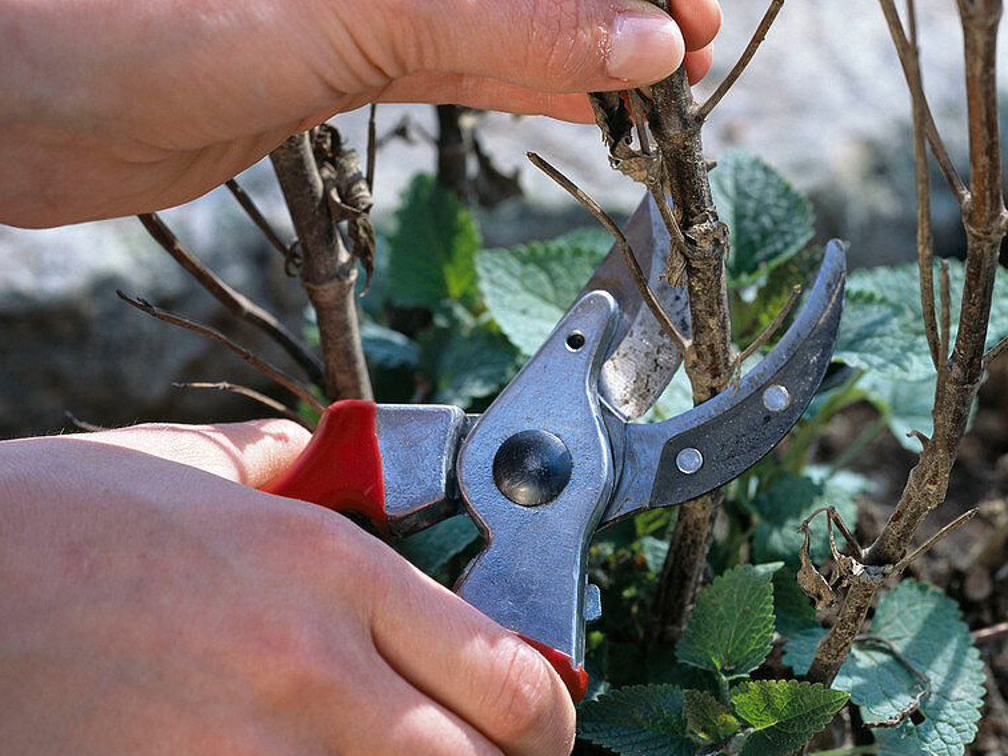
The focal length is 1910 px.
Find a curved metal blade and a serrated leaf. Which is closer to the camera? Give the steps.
Curved metal blade: pixel (735, 412), depth ≈ 38.0 cm
Serrated leaf: pixel (902, 322), depth ≈ 43.7 cm
Depths: 38.0 < 43.7
Closer: curved metal blade
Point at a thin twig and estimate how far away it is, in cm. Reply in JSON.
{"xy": [920, 159], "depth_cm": 32.9}
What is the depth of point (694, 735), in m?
0.396
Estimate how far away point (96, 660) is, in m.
0.341
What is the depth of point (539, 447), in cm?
38.6
